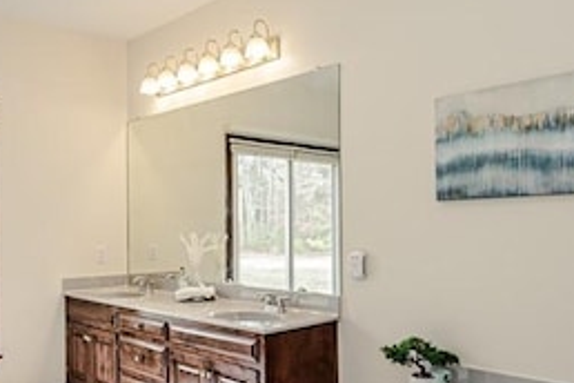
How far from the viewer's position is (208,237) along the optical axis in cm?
408

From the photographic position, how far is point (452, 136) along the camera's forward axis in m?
2.70

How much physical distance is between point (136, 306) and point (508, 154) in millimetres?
2430

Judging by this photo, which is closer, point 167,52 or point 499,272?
point 499,272

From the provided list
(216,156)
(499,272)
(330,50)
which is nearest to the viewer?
(499,272)

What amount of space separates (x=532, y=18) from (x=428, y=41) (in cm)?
47

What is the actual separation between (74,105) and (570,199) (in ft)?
11.6

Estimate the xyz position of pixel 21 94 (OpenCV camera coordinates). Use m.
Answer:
(-1.92, -0.69, 4.21)

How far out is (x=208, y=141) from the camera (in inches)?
161

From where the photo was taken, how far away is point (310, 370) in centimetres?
305

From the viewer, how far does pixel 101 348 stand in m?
4.00

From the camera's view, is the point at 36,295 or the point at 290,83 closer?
the point at 290,83

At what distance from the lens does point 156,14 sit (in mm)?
4233

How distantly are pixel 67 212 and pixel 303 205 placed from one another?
2.02 m

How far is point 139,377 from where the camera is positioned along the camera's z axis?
3.68 meters

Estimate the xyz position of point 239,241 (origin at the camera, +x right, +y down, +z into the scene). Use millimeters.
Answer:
(-331, 341, 3912)

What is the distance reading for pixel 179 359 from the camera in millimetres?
3386

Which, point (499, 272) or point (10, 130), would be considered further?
point (10, 130)

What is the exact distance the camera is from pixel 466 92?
2676mm

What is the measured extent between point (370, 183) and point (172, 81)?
183 centimetres

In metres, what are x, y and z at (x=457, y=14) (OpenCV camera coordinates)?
(0.74, -0.77, 2.73)

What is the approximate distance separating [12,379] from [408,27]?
3.49m

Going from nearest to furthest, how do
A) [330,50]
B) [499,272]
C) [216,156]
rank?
[499,272], [330,50], [216,156]
